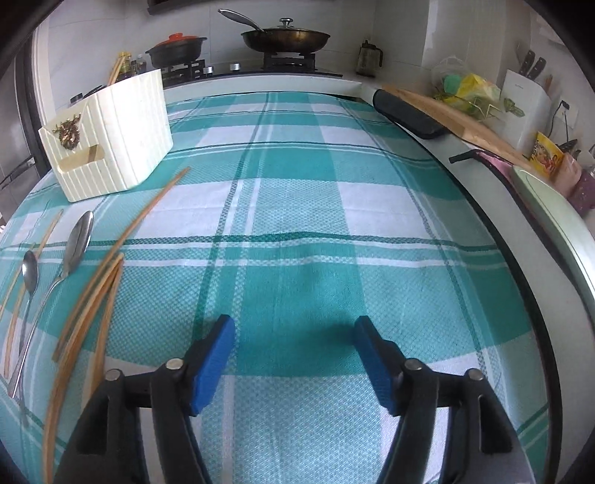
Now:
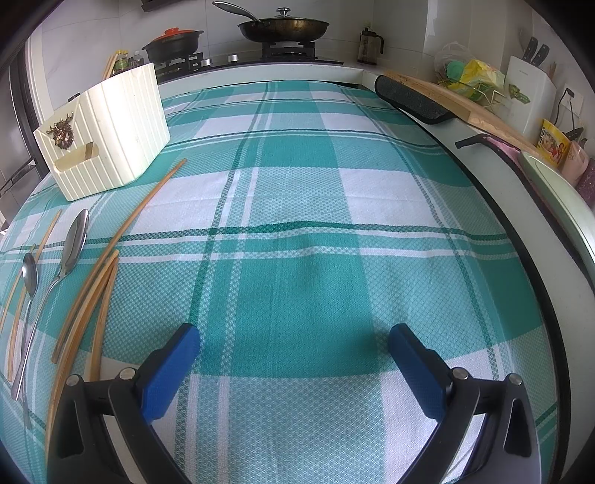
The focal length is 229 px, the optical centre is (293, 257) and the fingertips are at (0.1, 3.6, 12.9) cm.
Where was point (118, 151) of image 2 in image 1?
[124, 155]
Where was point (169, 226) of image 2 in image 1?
[174, 231]
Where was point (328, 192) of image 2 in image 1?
[327, 205]
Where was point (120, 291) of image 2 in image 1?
[125, 293]
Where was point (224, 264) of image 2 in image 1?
[229, 270]
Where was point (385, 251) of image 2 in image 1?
[379, 261]
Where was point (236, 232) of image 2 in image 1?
[240, 240]
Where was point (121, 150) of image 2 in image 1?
[126, 154]
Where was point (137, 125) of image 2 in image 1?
[142, 131]
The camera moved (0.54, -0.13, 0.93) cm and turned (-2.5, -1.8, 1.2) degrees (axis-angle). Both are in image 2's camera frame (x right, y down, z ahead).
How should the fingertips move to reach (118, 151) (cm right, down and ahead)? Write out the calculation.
In image 1: (124, 155)
Lens distortion: too large to triangulate
Estimated depth ≈ 16.7 cm
Right of the camera ≈ -18.2 cm
Down from the camera ≈ -11.0 cm
Offset = (right, down, depth) − fingertips = (-18.2, -11.0, 16.7) − (0.1, 3.6, 12.9) = (-18.3, -14.6, 3.8) cm
Would closing now pinch that exact spot? no
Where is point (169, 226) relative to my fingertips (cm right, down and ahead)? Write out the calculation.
In image 1: (174, 231)
Lens distortion: too large to triangulate
Estimated depth ≈ 15.7 cm
Right of the camera ≈ -9.6 cm
Down from the camera ≈ -2.4 cm
Offset = (right, down, depth) − fingertips = (-9.6, -2.4, 15.7) − (0.1, 3.6, 12.9) = (-9.7, -6.0, 2.8) cm
Would closing now pinch that exact spot? no
